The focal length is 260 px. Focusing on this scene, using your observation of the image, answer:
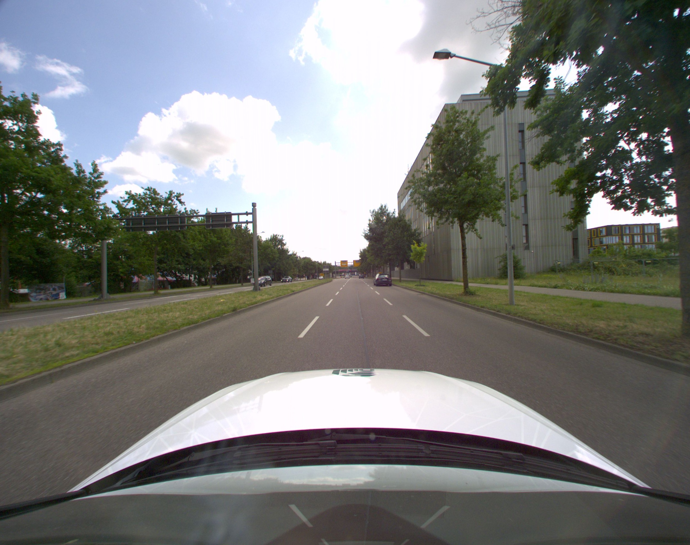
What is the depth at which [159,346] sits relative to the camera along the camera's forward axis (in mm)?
5461

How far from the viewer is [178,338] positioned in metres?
6.09

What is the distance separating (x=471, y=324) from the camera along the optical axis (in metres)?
7.25

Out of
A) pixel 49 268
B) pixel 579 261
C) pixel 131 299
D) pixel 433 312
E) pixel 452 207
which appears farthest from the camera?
pixel 579 261

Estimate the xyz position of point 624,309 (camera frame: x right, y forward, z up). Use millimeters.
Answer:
(8808, 8286, -1206)

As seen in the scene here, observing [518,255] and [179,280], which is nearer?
[518,255]

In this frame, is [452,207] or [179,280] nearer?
[452,207]

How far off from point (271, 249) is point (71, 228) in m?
37.1

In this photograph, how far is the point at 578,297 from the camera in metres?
11.0

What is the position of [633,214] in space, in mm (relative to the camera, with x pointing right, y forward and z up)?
(7794, 7087, 1543)

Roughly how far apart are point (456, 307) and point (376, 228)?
106 feet

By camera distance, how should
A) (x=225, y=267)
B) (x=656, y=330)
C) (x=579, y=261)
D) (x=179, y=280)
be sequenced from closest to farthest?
(x=656, y=330) → (x=579, y=261) → (x=179, y=280) → (x=225, y=267)

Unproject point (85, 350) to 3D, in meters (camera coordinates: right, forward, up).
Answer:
(-4.62, 4.52, -1.38)

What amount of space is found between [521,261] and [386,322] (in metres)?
27.2

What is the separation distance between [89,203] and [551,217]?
153ft

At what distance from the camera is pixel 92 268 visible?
3171 centimetres

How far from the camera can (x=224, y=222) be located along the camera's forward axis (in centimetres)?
2070

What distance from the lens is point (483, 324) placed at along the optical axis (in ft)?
23.4

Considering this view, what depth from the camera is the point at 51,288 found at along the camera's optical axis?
26.0 metres

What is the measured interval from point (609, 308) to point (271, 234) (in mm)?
63690

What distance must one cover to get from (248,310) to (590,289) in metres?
17.4

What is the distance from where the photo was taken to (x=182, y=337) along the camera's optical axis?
6.23m

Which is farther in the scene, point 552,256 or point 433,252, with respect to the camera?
point 433,252
